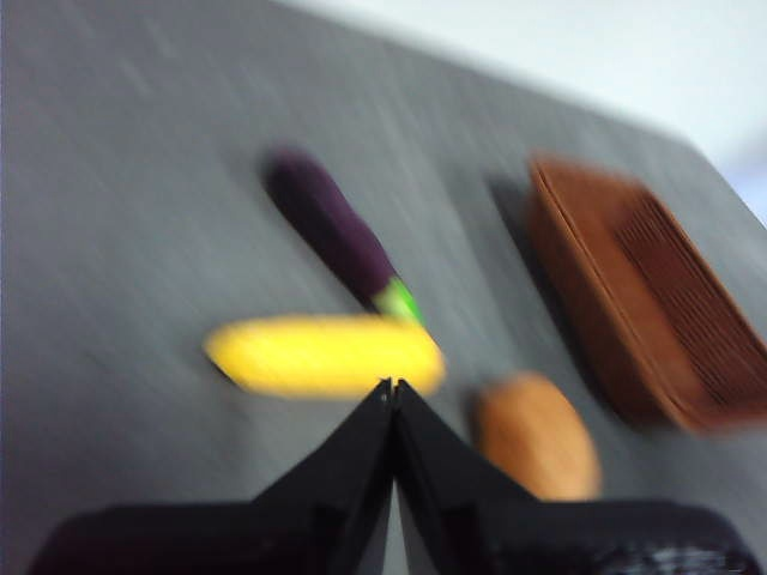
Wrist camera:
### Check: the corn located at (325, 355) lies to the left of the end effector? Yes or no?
Yes

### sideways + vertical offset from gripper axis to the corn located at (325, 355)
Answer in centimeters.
Left 3.6 cm; down 6.4 cm

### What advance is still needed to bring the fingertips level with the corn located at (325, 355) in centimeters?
14.6 cm

